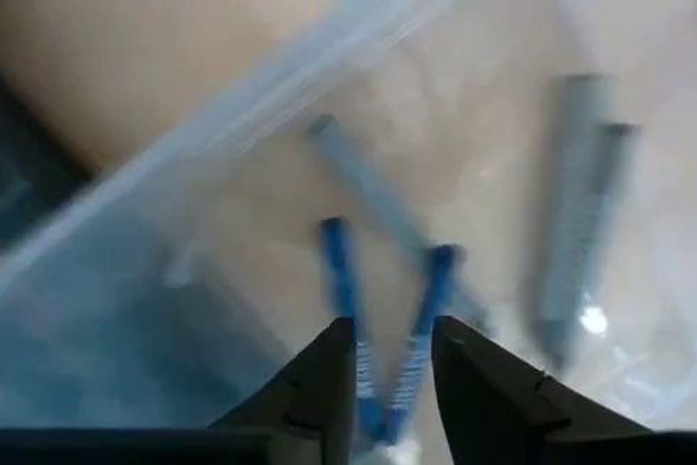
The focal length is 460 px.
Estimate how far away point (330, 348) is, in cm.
8.4
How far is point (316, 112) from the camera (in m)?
0.124
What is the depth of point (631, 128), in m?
0.136
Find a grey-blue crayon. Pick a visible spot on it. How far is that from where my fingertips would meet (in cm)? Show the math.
Where the fingertips would meet: pixel (387, 338), depth: about 11.0 cm
Grey-blue crayon: pixel (596, 199), depth: about 14.4 cm
Ahead = object depth - fingertip depth = 14.4 - 11.0 = 3.4 cm
Right of the fingertips: about 7.0 cm
Down from the fingertips: about -3.8 cm
Distance = sqrt(ahead^2 + right^2 + down^2) = sqrt(3.4^2 + 7.0^2 + (-3.8)^2) = 8.7 cm
